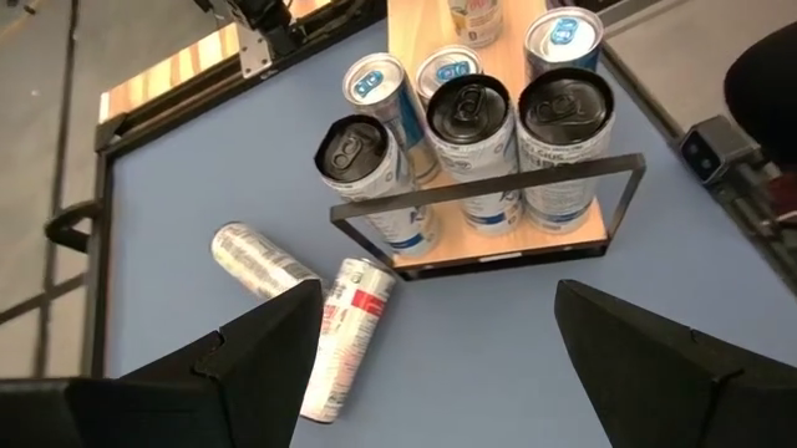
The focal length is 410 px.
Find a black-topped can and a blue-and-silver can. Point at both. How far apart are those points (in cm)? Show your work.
Black-topped can: at (361, 159), depth ≈ 26.9 cm
Blue-and-silver can: at (563, 39), depth ≈ 28.3 cm
Difference across the image ≈ 16.6 cm
Depth difference = 28.3 - 26.9 = 1.4 cm
Straight-line distance = sqrt(difference across the image^2 + depth difference^2) = sqrt(16.6^2 + 1.4^2) = 16.7 cm
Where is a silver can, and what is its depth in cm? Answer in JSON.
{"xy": [377, 93], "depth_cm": 31.8}
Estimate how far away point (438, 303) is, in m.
0.424
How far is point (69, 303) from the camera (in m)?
1.798
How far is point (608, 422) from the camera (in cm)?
8.4
